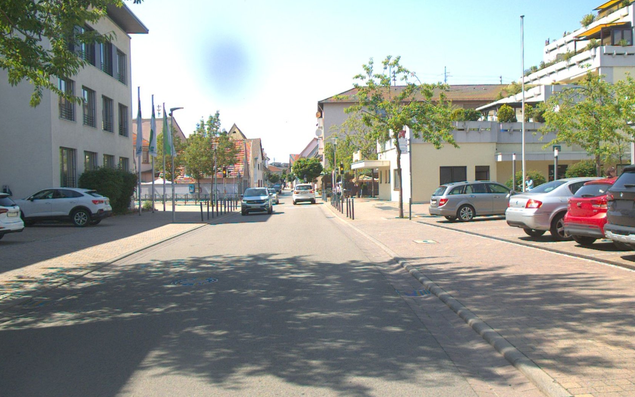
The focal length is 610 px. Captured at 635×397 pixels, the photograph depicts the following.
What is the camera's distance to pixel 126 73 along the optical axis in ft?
135

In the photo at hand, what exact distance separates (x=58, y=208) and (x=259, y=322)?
21234 millimetres

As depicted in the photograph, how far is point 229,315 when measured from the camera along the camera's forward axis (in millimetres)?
7088

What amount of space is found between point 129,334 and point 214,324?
88cm

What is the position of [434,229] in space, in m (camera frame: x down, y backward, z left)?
(0.92, -18.91, -3.61)

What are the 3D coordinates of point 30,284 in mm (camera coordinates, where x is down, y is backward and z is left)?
(1319, -10036, 4595)

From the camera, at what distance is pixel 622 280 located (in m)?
8.51

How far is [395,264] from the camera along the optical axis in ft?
38.5

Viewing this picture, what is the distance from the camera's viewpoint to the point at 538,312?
695cm

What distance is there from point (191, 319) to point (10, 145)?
79.7ft

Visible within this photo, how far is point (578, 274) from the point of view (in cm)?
927

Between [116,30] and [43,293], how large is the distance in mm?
4885

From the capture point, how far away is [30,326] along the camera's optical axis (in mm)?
7005

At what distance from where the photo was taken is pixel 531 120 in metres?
42.8

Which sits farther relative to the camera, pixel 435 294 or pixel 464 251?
pixel 464 251

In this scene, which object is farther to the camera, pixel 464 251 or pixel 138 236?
pixel 138 236

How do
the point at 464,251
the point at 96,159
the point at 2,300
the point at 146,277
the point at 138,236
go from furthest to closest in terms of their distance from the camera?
1. the point at 96,159
2. the point at 138,236
3. the point at 464,251
4. the point at 146,277
5. the point at 2,300

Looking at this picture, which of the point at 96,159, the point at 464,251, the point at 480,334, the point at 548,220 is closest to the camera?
the point at 480,334

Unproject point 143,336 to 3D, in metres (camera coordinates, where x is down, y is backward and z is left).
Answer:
(1.34, -6.33, 1.77)

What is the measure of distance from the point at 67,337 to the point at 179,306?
1652 millimetres

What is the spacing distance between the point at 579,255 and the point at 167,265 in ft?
25.6

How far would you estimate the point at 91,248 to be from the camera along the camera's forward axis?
1546cm

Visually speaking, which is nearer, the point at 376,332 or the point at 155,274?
the point at 376,332
